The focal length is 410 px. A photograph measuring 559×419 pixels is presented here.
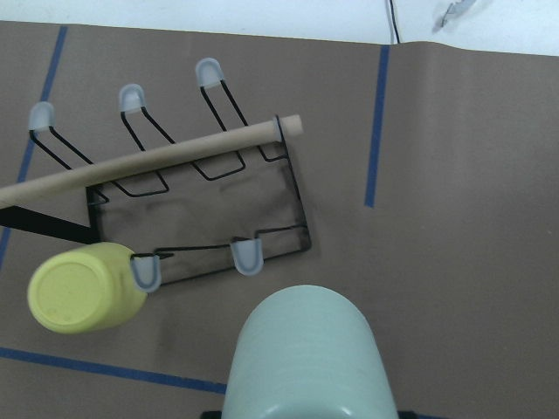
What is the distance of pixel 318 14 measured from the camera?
496 millimetres

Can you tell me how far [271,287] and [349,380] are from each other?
30.5cm

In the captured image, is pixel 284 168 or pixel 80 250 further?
pixel 284 168

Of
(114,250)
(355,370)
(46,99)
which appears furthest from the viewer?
(46,99)

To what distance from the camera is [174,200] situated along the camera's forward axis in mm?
455

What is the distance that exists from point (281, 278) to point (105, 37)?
1.222 ft

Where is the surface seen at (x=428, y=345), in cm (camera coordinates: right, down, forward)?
(14.7, 13.2, 40.3)

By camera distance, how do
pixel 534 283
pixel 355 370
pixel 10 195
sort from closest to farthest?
pixel 355 370, pixel 10 195, pixel 534 283

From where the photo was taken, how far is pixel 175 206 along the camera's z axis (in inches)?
17.84

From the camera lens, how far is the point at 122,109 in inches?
12.10

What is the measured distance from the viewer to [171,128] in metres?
0.474

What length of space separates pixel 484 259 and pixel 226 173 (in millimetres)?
286

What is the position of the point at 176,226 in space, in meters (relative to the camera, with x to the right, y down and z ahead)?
(-0.114, 0.016, 0.448)

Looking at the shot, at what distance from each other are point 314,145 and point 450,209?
0.524 feet

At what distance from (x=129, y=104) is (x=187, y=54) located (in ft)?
0.705

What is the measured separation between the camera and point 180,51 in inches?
19.45

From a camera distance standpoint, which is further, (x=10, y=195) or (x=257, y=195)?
(x=257, y=195)

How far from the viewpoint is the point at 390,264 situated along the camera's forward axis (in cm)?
42.2

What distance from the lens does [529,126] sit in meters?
0.437

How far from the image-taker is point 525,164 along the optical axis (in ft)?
1.409

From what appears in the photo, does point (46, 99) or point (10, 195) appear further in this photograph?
point (46, 99)

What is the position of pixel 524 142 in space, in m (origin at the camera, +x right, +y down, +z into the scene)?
(0.262, -0.074, 0.434)

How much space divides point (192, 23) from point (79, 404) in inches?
17.95
